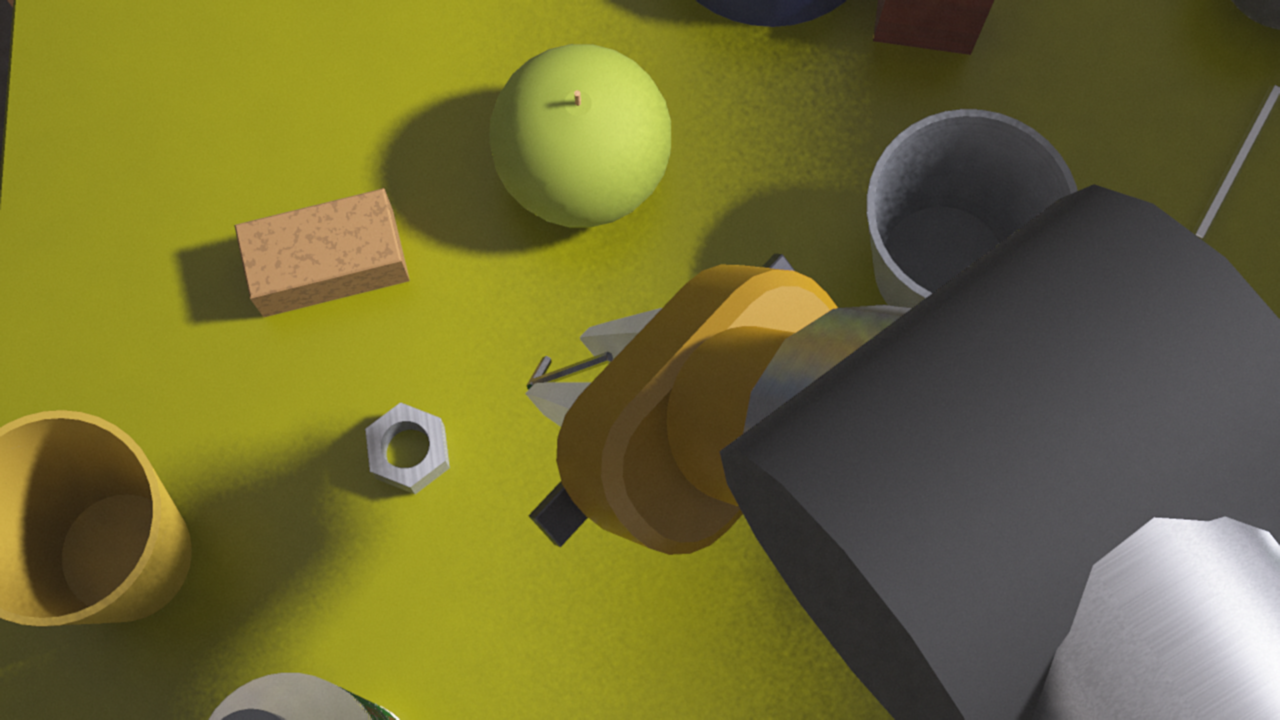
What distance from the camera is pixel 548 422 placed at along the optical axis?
2.517 feet

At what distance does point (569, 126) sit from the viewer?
72.6 cm

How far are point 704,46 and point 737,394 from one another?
34.5 centimetres

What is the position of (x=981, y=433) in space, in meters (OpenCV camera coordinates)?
(0.075, 0.016, 0.387)

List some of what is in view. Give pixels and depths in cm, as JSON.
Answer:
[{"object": "cup", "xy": [955, 197], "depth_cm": 78.0}]

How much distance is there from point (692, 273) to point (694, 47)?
109mm

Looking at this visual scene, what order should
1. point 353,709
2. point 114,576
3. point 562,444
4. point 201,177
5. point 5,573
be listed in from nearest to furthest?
point 562,444, point 353,709, point 5,573, point 114,576, point 201,177

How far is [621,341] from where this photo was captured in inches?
24.79

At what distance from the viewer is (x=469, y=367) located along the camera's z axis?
77.3 centimetres

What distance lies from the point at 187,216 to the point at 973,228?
0.353m

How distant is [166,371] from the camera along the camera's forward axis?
0.773 meters

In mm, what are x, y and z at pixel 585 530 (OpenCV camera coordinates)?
(-23, 73, 755)

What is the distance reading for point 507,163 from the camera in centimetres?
74.2

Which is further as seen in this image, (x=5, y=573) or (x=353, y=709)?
(x=5, y=573)

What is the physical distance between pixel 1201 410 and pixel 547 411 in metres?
0.302

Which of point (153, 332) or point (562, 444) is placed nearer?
point (562, 444)

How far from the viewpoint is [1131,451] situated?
38.5 centimetres

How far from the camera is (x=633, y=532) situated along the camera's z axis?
54.4 centimetres
